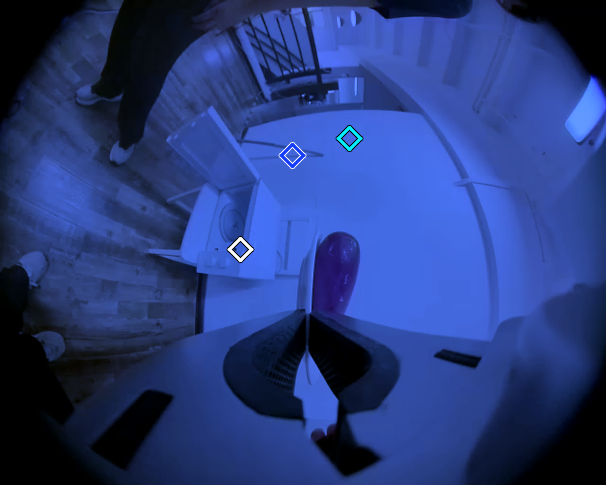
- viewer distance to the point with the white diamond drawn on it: 0.493 m
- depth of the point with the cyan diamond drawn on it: 0.979 m
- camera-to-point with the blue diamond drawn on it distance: 1.030 m
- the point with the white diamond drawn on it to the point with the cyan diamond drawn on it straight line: 1.155 m
